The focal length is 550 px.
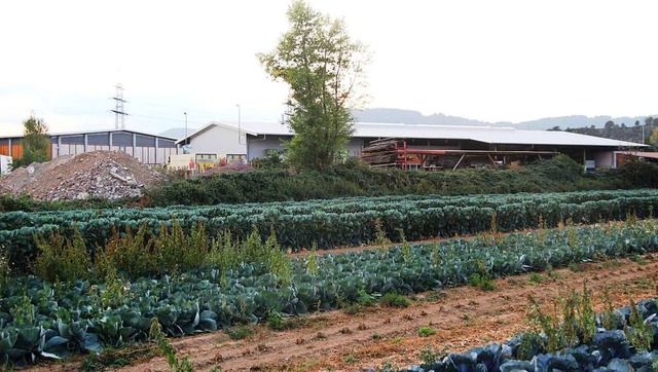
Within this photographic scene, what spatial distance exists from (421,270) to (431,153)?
2757 cm

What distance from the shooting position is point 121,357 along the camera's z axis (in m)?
5.57

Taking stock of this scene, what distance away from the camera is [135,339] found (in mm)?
6031

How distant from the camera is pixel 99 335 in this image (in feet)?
19.3

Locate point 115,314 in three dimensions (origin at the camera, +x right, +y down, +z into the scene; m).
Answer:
(-2.35, 1.42, 6.10)

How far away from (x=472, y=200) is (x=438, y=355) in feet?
48.1

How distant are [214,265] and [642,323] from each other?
645cm

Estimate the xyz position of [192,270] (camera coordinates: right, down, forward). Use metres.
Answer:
(-2.15, 1.34, 8.73)

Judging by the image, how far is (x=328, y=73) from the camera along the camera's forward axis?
29656mm

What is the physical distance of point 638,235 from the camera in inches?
503

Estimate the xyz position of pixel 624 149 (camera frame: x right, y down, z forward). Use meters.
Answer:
(24.28, -3.00, 45.44)

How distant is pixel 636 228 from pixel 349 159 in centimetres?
1757

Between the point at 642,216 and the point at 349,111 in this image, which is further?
the point at 349,111

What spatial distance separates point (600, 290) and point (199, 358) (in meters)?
6.19

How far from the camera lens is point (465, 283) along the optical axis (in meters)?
9.03

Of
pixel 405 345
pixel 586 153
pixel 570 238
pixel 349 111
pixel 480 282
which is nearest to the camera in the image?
pixel 405 345

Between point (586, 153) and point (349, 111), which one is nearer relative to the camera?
point (349, 111)

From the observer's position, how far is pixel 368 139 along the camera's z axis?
39969 millimetres

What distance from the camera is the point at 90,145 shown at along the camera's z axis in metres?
48.1

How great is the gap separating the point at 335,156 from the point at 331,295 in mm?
22828

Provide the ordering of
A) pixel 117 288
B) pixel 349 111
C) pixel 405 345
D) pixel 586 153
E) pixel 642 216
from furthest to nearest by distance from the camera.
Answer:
pixel 586 153
pixel 349 111
pixel 642 216
pixel 117 288
pixel 405 345

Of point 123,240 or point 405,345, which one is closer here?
point 405,345

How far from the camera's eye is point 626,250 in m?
11.9
